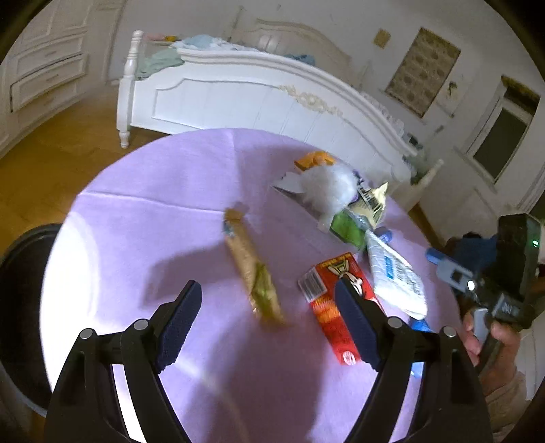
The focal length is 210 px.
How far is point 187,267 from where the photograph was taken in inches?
5.36

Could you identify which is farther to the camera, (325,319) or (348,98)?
(348,98)

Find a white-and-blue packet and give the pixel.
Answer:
(395,275)

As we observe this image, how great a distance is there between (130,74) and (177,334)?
1.046 m

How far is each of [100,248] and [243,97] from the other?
2.736 ft

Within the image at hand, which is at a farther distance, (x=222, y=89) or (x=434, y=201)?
(x=434, y=201)

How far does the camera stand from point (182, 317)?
84mm

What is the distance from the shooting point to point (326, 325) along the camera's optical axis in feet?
0.461

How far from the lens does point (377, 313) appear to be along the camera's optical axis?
7.9cm

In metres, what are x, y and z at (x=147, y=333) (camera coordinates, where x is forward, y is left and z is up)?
(0.064, 0.047, -0.041)

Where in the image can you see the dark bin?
[20, 307]

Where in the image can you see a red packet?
(332,289)

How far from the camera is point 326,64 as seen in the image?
1794mm

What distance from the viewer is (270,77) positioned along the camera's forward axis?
0.664m

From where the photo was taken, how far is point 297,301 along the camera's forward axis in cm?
15.3

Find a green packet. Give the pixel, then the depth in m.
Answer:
[347,228], 0.222 m

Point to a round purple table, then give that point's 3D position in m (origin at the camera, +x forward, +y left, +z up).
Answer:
(153, 211), at (0.147, 0.090, 0.013)

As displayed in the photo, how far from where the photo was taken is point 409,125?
1832mm

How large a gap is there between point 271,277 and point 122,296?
0.355 ft

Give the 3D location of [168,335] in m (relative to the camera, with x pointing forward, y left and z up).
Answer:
(0.069, 0.040, -0.043)

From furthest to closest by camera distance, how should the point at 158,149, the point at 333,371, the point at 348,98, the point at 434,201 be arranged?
the point at 434,201
the point at 348,98
the point at 158,149
the point at 333,371

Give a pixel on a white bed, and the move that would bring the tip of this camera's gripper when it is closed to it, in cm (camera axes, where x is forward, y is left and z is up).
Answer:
[238, 92], offset (58.7, 11.9, 58.5)

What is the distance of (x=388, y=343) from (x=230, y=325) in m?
0.095
